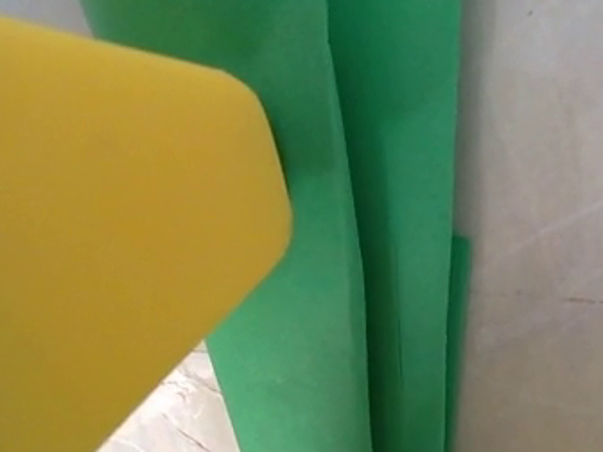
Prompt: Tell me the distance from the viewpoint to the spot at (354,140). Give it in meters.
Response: ~0.084 m.

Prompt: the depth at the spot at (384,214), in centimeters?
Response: ~8.3 cm.

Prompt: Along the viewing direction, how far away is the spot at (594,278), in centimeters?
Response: ~7.2 cm.

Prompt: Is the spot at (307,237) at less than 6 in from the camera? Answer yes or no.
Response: Yes.

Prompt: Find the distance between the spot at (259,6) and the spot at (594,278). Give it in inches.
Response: ~1.9 in.

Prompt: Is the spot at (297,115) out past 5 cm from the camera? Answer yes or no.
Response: Yes.

